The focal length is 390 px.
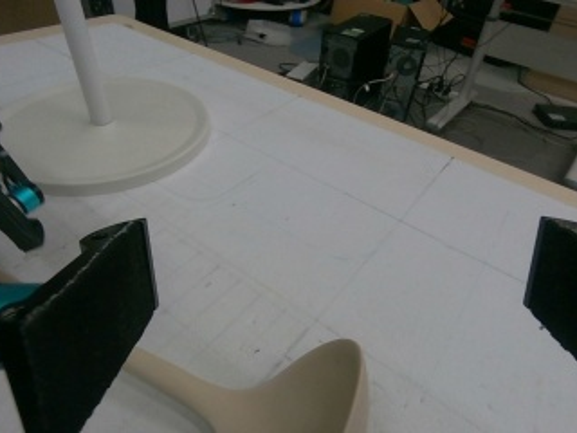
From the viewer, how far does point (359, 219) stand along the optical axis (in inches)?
12.76

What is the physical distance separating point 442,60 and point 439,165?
8.015 ft

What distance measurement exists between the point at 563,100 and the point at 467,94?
2.279ft

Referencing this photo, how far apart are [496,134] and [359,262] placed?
181.6cm

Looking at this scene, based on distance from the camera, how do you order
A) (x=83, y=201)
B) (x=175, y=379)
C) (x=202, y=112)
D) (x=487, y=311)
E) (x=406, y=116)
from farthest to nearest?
(x=406, y=116)
(x=202, y=112)
(x=83, y=201)
(x=487, y=311)
(x=175, y=379)

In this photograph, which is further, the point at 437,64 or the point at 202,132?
the point at 437,64

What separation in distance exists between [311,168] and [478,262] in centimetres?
16.8

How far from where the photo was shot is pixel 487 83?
226.0 centimetres

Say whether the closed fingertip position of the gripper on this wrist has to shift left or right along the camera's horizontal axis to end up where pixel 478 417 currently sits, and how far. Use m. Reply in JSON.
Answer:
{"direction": "right", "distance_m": 0.093}

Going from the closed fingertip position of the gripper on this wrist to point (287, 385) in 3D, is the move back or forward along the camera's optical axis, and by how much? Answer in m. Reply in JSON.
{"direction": "forward", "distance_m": 0.087}

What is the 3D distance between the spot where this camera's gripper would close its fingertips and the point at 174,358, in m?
0.156

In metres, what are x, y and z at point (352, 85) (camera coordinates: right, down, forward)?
(0.285, -0.581, 1.733)

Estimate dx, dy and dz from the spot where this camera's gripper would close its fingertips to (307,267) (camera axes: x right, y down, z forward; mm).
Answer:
(2, 29, 170)

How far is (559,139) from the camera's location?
179.5cm

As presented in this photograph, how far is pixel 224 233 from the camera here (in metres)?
0.303

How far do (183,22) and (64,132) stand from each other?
7.702 feet

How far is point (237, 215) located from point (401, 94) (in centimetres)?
161.1

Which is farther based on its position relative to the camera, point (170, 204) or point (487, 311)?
point (170, 204)

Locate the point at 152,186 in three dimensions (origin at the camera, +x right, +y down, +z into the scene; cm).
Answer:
(-11.8, -2.6, 34.1)

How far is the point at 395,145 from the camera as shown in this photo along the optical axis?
0.417m

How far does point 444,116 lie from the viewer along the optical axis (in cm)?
174.8

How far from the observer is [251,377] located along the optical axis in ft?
0.720

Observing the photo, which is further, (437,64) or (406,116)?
(437,64)

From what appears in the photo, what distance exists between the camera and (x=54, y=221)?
30.3cm

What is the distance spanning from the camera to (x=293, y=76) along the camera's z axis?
5.844 feet

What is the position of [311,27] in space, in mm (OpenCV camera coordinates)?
(169, -1413, 2921)

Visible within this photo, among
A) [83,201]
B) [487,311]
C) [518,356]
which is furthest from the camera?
[83,201]
